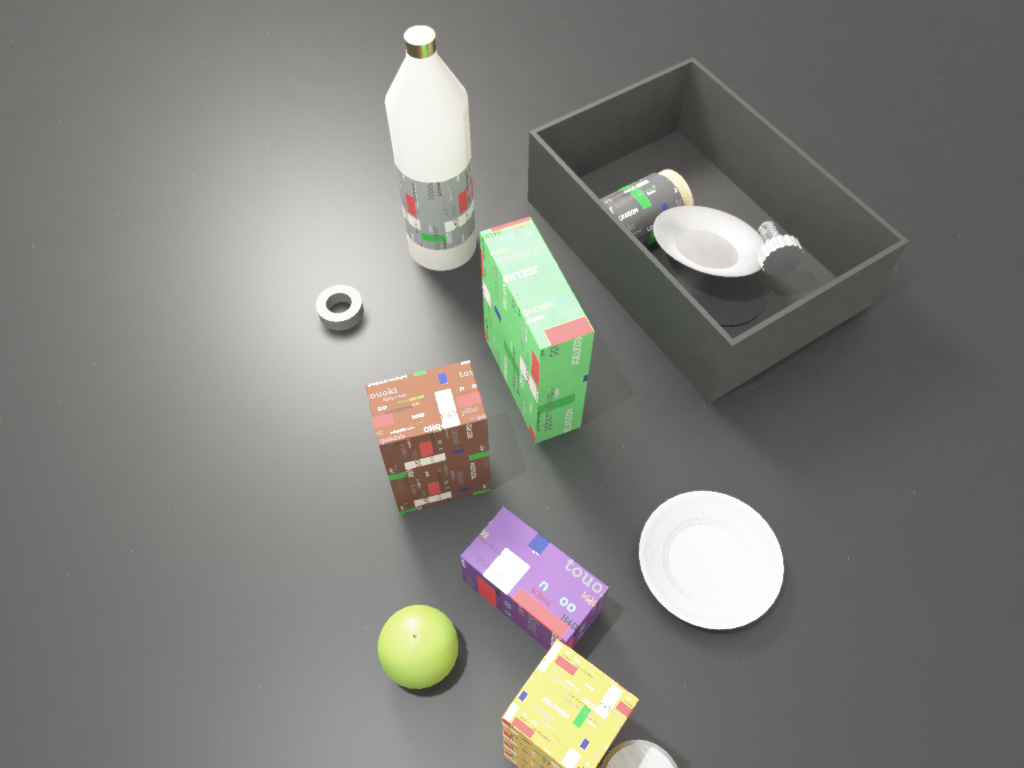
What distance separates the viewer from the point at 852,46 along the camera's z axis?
129.4 centimetres

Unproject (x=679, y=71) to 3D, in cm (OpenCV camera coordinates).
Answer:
(22.1, -41.2, 109.2)

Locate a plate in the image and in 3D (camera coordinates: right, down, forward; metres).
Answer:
[711, 560], at (0.206, 0.183, 0.857)

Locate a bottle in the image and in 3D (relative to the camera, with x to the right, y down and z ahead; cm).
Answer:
[432, 155], at (-8.6, -24.7, 89.6)

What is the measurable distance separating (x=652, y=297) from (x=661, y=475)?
205mm

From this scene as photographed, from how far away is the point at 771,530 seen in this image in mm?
858

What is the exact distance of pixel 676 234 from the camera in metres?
1.009

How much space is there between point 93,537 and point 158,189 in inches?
19.85

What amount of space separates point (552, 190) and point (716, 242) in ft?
0.701

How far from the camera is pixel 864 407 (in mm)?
956

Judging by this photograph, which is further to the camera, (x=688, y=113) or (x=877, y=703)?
(x=688, y=113)

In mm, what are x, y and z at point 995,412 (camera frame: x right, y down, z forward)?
(556, 33, 953)

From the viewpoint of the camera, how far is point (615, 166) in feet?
3.787

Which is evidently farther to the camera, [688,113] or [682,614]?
[688,113]

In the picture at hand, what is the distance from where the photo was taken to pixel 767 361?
96.5 centimetres

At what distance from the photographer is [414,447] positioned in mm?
771

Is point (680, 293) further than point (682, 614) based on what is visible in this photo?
Yes

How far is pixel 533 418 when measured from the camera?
2.948 feet

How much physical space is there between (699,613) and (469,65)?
2.896 feet
